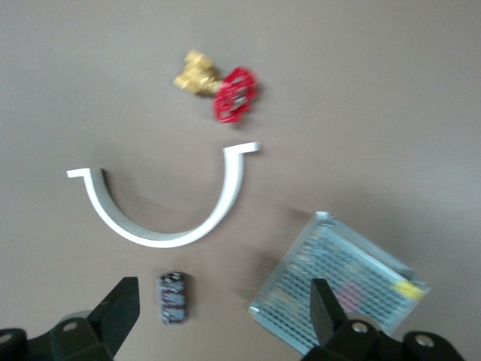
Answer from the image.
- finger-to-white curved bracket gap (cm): 19.6
